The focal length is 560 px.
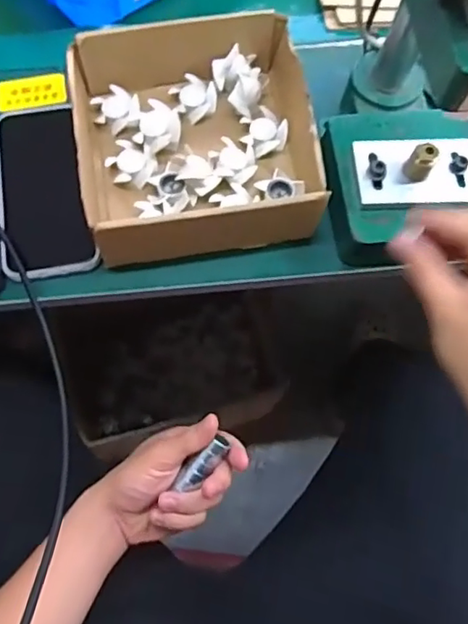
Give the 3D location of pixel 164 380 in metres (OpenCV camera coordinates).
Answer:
(-0.138, 0.131, 1.119)

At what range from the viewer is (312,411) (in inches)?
46.44

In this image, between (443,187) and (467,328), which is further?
(443,187)

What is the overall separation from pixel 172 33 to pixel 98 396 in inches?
30.23

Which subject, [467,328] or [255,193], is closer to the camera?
[467,328]

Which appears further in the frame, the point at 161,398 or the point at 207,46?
the point at 161,398

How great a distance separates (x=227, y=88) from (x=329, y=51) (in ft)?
0.454

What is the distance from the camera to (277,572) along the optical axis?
1.583 ft

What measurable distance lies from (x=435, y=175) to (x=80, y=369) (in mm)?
746

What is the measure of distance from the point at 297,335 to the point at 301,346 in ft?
0.096

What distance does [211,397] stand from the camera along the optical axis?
1150mm

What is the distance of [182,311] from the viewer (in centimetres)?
118.2

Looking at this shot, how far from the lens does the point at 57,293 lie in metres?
0.461

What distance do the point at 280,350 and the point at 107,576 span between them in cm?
69.2

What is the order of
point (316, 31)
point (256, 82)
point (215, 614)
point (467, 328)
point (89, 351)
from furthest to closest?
1. point (89, 351)
2. point (316, 31)
3. point (256, 82)
4. point (215, 614)
5. point (467, 328)

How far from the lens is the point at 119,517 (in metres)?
0.477

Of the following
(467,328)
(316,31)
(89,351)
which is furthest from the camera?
(89,351)

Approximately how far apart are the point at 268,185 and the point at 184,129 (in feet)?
0.338

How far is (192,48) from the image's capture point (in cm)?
51.6

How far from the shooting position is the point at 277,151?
1.675 feet

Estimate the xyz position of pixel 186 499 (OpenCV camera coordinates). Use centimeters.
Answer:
(-3.9, 15.0, 46.8)

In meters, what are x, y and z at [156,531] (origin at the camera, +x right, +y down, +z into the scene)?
(-0.068, 0.187, 0.498)

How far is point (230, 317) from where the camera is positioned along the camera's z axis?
114.2 cm
